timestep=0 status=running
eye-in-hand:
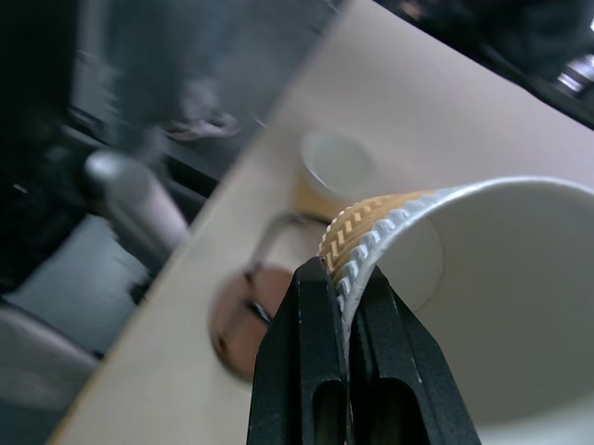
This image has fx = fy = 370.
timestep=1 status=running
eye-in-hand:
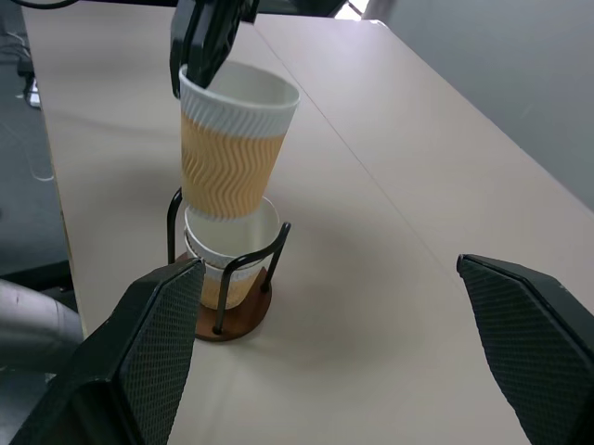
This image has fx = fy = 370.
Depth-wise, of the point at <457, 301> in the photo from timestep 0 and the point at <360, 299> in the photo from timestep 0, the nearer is the point at <360, 299> in the photo from timestep 0.
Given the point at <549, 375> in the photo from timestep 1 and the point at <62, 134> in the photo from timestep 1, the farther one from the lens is the point at <62, 134> in the photo from timestep 1.
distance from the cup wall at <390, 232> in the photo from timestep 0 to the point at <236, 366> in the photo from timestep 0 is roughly 27.1 centimetres
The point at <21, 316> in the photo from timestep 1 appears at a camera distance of 46.0 centimetres.
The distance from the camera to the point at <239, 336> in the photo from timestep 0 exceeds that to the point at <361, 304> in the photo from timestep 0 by 24.8 centimetres.
